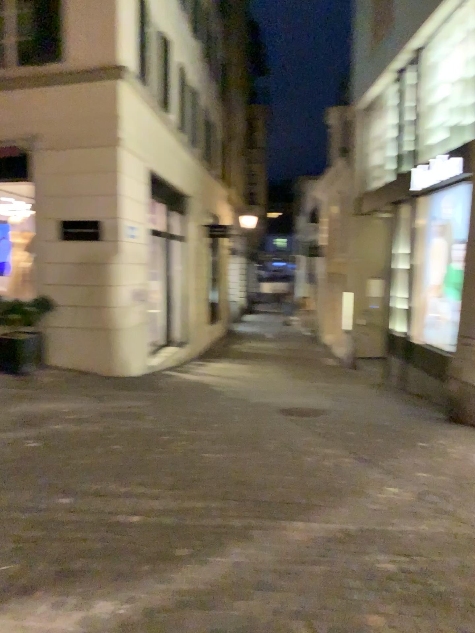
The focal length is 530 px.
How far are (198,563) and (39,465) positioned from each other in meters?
2.06

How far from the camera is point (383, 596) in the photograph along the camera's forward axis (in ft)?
7.97

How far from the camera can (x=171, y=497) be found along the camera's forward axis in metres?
3.61

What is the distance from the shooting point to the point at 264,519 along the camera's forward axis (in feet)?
10.7

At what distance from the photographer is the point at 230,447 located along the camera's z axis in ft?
16.2

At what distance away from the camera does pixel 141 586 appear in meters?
2.43

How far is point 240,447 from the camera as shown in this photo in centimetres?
496

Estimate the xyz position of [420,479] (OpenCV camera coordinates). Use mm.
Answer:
(1459, 1350, 4180)

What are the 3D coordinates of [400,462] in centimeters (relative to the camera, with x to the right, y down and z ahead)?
(144, 134, 461)

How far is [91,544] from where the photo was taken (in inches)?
112

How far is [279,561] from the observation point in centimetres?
271

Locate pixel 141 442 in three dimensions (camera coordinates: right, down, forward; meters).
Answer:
(-0.90, 1.25, 4.95)

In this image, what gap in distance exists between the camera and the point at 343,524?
3.23m

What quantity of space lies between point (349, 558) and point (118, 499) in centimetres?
157
